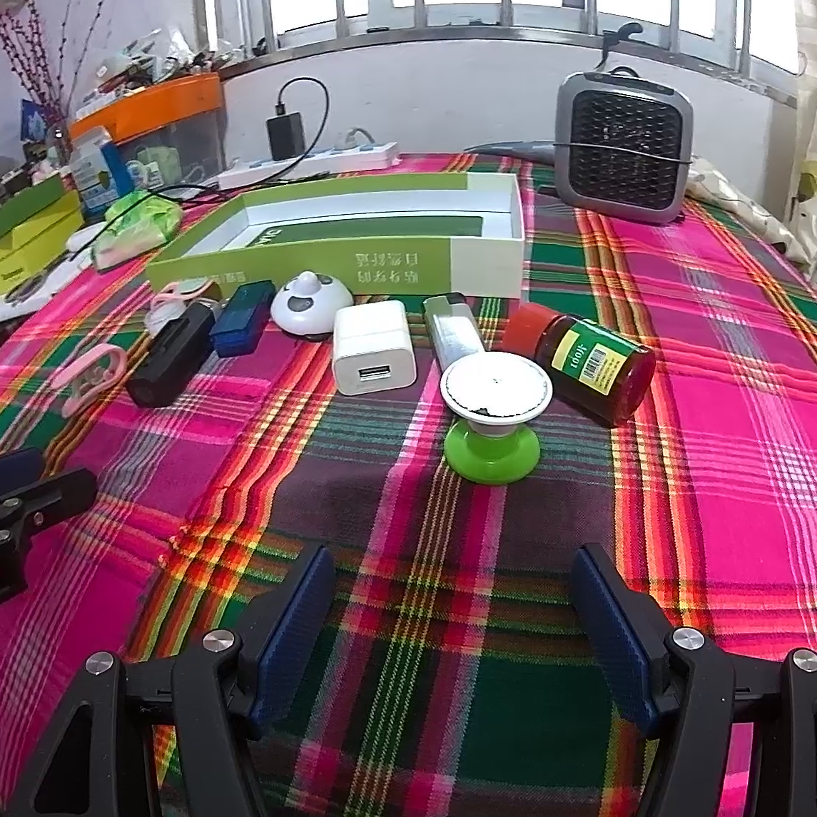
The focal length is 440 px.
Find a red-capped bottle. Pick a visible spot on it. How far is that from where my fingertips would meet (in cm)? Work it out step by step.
Where the fingertips would meet: at (452, 561), depth ≈ 12.9 cm
Red-capped bottle: at (600, 372), depth ≈ 14.6 cm
Ahead = object depth - fingertip depth = 14.6 - 12.9 = 1.7 cm
Right of the fingertips ≈ 5.2 cm
Down from the fingertips ≈ -6.1 cm
Distance = √(ahead² + right² + down²) = √(1.7² + 5.2² + (-6.1)²) = 8.2 cm
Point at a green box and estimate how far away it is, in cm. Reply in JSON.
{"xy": [354, 242], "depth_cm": 21.0}
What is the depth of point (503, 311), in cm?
21.9
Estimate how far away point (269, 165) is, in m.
0.473
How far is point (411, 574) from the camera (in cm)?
12.5
